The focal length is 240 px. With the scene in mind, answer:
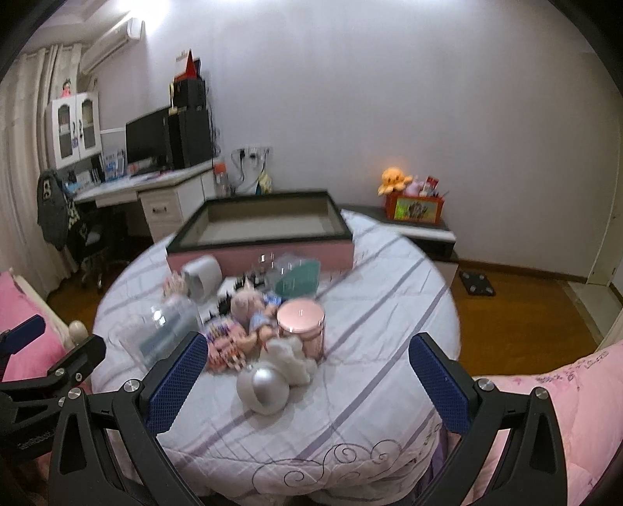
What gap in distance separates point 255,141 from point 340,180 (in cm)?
60.9

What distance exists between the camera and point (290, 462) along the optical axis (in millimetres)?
141

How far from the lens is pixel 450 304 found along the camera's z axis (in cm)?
28.7

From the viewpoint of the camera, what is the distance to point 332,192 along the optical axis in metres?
1.492

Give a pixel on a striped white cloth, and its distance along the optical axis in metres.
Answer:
(374, 323), 0.265 metres

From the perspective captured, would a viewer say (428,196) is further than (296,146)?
No

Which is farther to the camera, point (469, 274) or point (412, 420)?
point (469, 274)

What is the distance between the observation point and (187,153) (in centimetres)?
117.1

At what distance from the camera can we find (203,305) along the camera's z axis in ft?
0.972

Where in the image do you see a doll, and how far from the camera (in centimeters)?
[249, 311], 24.7 centimeters

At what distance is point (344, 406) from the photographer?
0.597 ft

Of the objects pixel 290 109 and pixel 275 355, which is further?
pixel 290 109

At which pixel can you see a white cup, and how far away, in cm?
(203, 274), 29.5 cm

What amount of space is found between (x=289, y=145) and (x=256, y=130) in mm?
240

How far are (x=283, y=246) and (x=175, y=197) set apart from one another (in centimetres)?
106.7

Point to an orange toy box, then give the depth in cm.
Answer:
(415,206), 123.2 cm

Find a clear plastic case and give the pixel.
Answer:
[164, 331]

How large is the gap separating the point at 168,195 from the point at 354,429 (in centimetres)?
131.6

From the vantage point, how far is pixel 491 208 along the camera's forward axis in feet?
4.254

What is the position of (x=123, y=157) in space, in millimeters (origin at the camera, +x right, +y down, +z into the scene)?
(-1653, -994, 1526)

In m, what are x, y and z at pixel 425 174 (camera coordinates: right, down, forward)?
(0.745, -0.584, 1.306)

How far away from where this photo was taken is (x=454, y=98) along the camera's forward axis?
0.984 m

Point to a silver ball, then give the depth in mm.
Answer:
(265, 385), 169 mm
